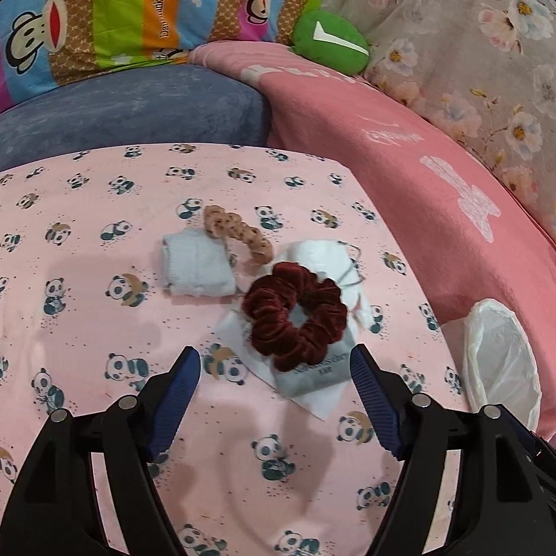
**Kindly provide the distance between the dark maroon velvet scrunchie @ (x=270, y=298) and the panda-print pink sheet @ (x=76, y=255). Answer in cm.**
Looks like 18.2 cm.

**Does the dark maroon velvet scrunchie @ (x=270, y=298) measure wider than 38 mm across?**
yes

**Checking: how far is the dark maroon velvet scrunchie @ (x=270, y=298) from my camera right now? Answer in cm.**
Its depth is about 17.6 cm.

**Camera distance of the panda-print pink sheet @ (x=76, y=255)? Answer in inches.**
Estimated at 7.4 in.

